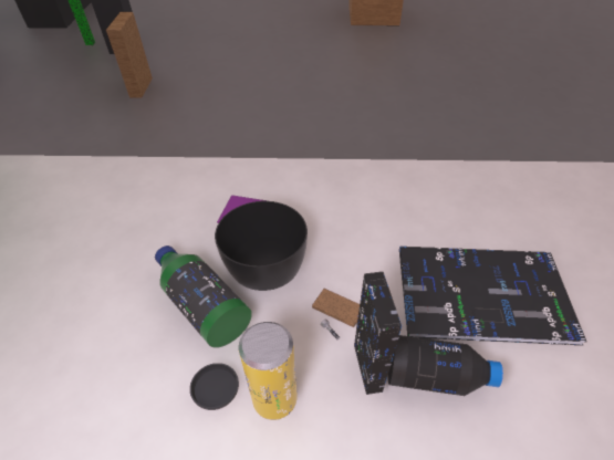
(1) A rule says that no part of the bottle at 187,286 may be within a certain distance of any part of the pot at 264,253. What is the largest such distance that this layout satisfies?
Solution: Approximately 0.02 meters
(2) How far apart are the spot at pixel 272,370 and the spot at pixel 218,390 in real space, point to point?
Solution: Approximately 0.15 meters
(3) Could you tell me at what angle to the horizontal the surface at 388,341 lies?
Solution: Approximately 90°
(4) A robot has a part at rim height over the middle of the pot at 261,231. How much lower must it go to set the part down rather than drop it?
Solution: Approximately 0.07 meters
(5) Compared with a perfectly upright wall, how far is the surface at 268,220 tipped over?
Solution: Approximately 10°
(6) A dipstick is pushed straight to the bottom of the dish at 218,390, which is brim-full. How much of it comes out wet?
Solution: Approximately 0.01 meters
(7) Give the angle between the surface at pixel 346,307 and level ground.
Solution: Approximately 0°
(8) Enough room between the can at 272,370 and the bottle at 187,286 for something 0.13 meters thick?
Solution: Nope
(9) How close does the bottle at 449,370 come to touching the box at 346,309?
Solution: Approximately 0.06 meters
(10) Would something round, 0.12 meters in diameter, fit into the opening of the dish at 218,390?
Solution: Nope
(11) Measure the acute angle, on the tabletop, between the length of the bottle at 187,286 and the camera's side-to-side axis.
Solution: Approximately 49°
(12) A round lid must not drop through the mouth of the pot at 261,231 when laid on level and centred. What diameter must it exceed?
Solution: Approximately 0.13 meters
